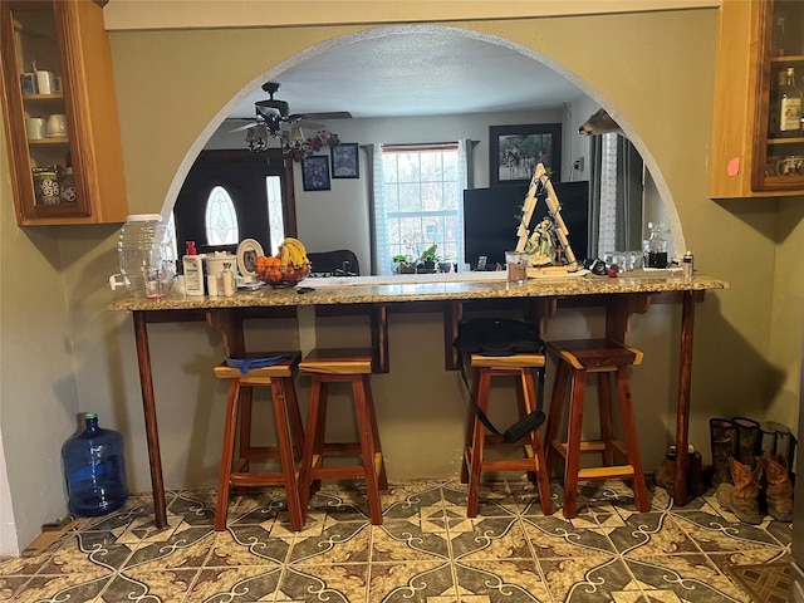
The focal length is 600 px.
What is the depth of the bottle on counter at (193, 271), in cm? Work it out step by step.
Edges: (192, 241), (193, 296)
Real size ≈ 20.3 cm
Apparent size = √((193 − 192)² + (296 − 241)²) = 55 px
Distance from the camera = focal length × real size ÷ apparent size = 600 × 20.3 ÷ 55 = 221.5 cm
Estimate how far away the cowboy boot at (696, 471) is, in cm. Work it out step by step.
Edges: (694, 451), (696, 496)
Real size ≈ 18.7 cm
Apparent size = √((696 − 694)² + (496 − 451)²) = 45 px
Distance from the camera = focal length × real size ÷ apparent size = 600 × 18.7 ÷ 45 = 249.3 cm
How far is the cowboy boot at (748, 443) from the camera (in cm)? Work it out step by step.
Edges: (744, 417), (750, 464)
Real size ≈ 19.1 cm
Apparent size = √((750 − 744)² + (464 − 417)²) = 47 px
Distance from the camera = focal length × real size ÷ apparent size = 600 × 19.1 ÷ 47 = 243.8 cm
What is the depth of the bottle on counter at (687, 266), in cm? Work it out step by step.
Edges: (688, 251), (687, 282)
Real size ≈ 11.5 cm
Apparent size = √((688 − 687)² + (282 − 251)²) = 31 px
Distance from the camera = focal length × real size ÷ apparent size = 600 × 11.5 ÷ 31 = 222.6 cm
